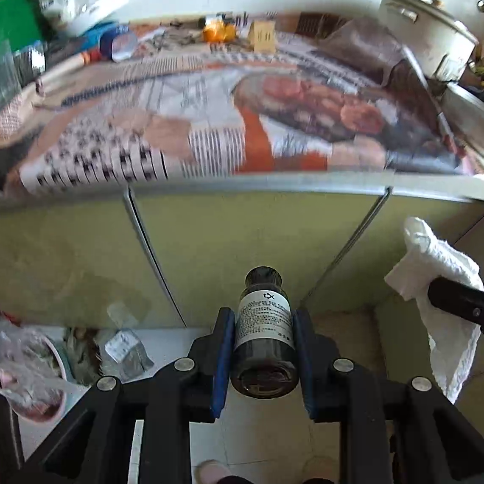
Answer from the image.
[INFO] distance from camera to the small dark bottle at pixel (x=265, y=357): 87 millimeters
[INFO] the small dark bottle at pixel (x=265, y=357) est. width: 23 millimeters
